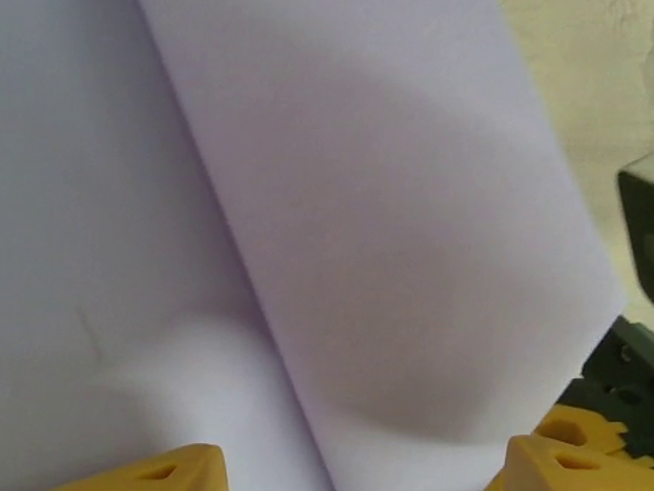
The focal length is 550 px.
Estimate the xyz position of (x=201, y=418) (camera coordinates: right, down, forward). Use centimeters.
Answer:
(-2.4, 3.3, 10.5)

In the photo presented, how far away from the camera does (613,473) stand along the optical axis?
7.2cm

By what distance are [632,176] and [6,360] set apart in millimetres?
126

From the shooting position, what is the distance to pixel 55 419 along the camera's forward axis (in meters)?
0.085

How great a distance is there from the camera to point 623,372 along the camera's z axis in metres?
0.150

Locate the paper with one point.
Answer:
(332, 210)

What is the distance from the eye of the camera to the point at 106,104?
0.086 meters

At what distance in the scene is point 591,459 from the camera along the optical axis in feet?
0.253

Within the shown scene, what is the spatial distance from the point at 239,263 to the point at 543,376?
0.063 metres

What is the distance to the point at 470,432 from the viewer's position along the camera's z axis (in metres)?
0.109

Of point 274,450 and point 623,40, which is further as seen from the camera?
point 623,40

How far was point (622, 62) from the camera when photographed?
283 mm

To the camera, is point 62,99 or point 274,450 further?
point 274,450

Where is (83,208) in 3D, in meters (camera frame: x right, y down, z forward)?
(-0.037, -0.005, 0.085)

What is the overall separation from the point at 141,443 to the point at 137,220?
3.9 centimetres

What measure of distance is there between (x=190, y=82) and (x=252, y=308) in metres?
0.046

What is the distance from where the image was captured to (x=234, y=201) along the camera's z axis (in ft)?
0.303

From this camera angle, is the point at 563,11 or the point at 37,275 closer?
the point at 37,275
